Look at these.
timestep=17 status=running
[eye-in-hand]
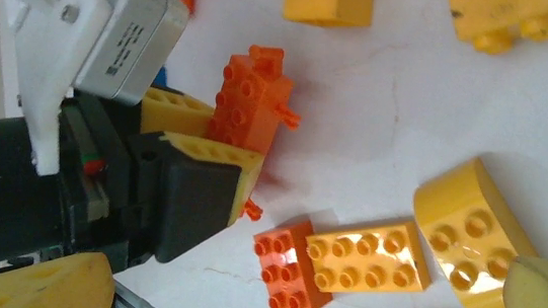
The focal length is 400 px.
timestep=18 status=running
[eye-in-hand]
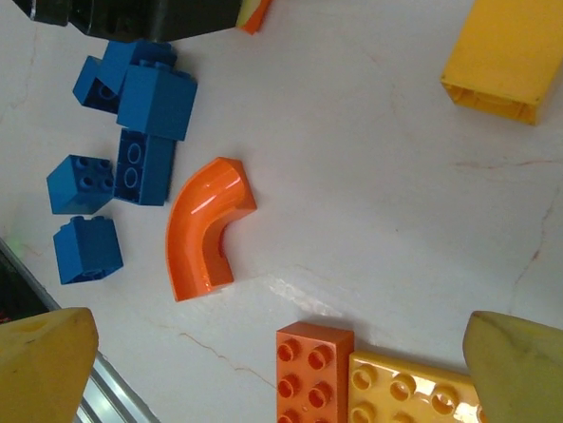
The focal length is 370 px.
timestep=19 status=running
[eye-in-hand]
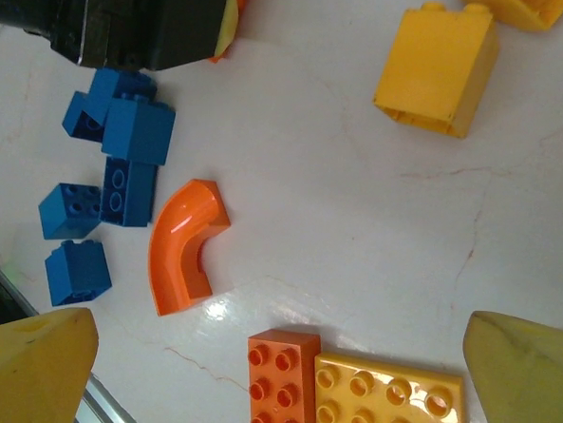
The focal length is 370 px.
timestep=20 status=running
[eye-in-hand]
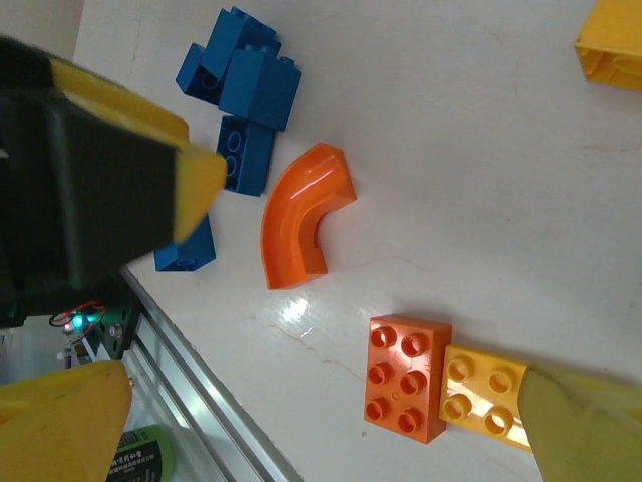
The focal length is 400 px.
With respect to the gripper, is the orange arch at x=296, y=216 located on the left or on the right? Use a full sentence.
Relative to the end effector, the orange arch at x=296, y=216 falls on the left.
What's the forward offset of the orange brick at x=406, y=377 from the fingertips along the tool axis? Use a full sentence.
To be level with the orange brick at x=406, y=377, the gripper must still advance 5.5 cm.
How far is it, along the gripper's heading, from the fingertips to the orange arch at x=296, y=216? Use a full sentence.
Along the gripper's pointing direction, the orange arch at x=296, y=216 lies ahead of the fingertips by 13.4 cm.
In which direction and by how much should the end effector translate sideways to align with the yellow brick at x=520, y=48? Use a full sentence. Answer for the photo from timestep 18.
Seen from the wrist camera, the yellow brick at x=520, y=48 is offset from the fingertips by 7.5 cm to the right.
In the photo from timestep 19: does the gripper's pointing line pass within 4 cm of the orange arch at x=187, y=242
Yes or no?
No.
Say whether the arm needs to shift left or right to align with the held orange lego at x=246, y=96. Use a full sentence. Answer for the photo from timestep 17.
Relative to my fingers, the held orange lego at x=246, y=96 is on my left.
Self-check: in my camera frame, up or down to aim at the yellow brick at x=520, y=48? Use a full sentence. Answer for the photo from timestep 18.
The gripper, to aim squarely at the yellow brick at x=520, y=48, must move in the image up.
